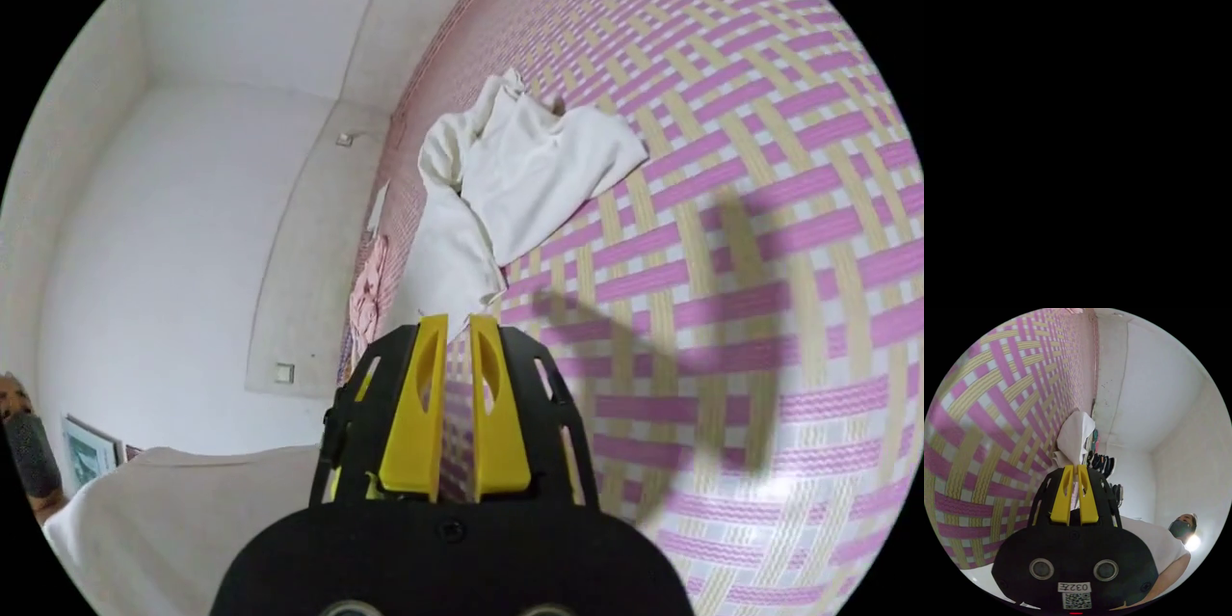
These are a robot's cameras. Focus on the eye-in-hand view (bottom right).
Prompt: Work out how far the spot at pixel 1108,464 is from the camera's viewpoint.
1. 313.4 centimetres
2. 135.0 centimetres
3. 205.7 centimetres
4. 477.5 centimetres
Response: 2.

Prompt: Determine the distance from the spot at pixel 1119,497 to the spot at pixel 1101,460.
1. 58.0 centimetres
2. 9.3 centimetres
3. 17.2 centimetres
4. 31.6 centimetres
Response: 1.

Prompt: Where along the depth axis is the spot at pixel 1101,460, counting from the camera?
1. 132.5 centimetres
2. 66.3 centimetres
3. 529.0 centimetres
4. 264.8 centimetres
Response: 1.

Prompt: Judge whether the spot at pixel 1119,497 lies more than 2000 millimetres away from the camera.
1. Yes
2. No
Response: 2.

